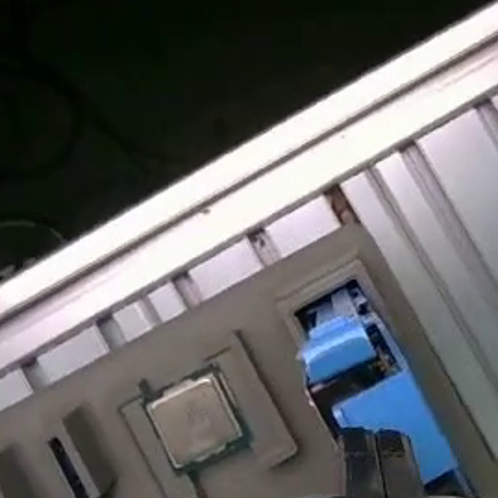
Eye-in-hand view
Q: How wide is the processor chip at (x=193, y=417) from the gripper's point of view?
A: about 3.4 centimetres
